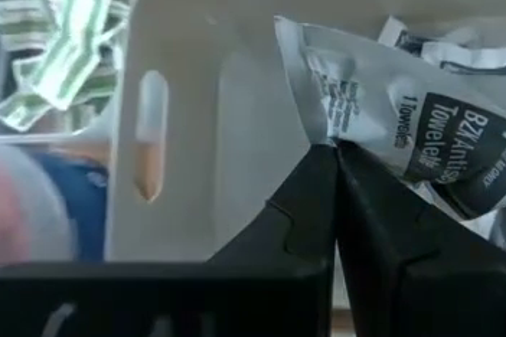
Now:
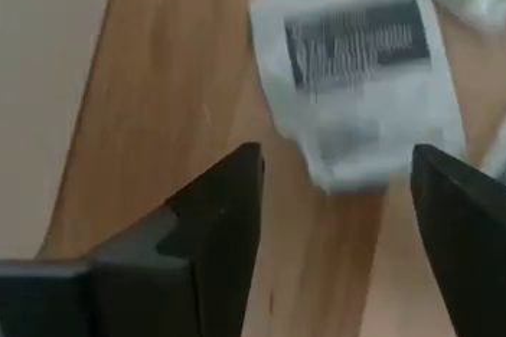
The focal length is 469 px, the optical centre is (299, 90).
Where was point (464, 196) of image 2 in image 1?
on the gripper
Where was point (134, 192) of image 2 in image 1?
out of view
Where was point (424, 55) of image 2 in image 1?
out of view
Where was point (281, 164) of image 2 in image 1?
out of view
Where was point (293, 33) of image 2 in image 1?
out of view
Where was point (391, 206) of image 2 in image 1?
out of view
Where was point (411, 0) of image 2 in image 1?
out of view
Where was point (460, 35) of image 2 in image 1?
out of view
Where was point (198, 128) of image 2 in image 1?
out of view
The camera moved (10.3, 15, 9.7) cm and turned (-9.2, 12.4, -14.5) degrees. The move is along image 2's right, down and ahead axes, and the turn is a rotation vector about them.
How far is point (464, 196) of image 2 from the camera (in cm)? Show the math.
Same point in image 1: it moves with the camera, so can't triangulate
Estimated depth ≈ 7.8 cm
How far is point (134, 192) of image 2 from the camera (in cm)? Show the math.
Same point in image 1: out of view, so can't triangulate
Estimated depth ≈ 12.3 cm
